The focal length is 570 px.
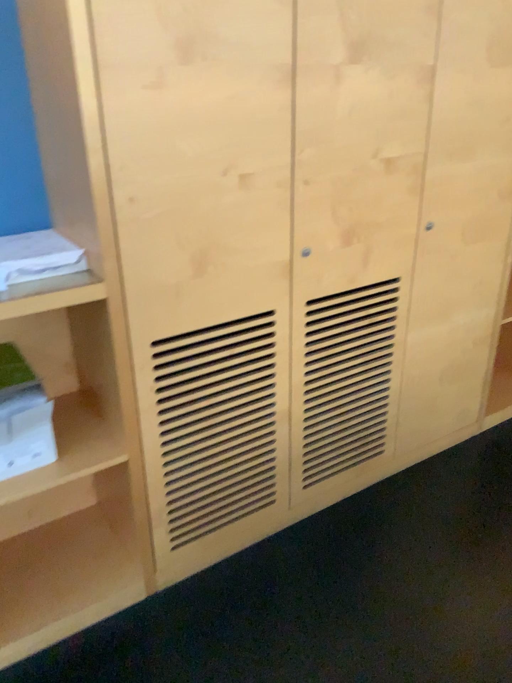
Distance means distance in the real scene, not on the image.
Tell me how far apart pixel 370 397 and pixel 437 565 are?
2.02 feet

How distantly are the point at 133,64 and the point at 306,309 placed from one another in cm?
88

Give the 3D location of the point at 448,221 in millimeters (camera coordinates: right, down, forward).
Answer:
(690, -402, 2035)

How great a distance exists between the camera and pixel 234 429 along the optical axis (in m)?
1.84

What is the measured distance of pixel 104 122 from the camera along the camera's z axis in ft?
4.27

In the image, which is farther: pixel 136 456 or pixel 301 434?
pixel 301 434

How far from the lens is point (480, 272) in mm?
2236

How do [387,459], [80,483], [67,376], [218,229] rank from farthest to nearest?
[387,459] → [80,483] → [67,376] → [218,229]

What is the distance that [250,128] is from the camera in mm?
1487

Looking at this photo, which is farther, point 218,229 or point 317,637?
point 317,637

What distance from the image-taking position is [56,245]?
158 centimetres

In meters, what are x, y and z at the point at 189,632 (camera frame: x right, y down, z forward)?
(-0.20, 0.90, 1.71)

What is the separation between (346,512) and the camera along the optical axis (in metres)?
2.18

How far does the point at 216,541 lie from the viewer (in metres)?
1.96

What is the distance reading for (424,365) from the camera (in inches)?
89.1

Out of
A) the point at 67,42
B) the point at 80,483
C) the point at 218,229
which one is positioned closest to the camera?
the point at 67,42

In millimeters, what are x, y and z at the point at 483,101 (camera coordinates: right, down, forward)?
(764, -780, 1912)

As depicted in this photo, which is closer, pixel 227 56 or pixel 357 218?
pixel 227 56

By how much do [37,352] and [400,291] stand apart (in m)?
1.26

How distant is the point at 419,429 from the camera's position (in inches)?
94.4

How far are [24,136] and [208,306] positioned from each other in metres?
0.71

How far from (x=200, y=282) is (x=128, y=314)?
22 cm

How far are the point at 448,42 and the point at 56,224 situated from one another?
1316 mm
